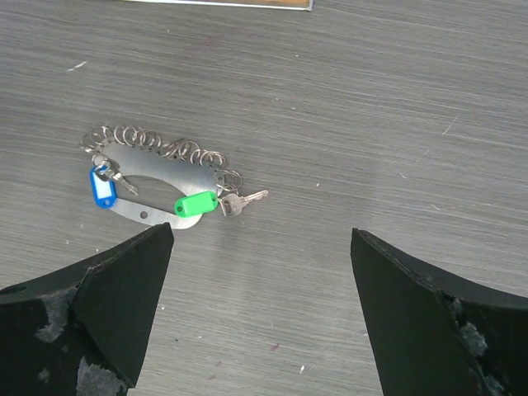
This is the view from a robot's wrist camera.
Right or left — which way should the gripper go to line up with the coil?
left
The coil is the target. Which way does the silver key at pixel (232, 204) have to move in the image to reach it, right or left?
left
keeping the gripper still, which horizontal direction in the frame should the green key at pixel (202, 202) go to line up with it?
right
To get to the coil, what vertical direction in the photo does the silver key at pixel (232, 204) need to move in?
up
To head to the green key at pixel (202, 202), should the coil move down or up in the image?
down
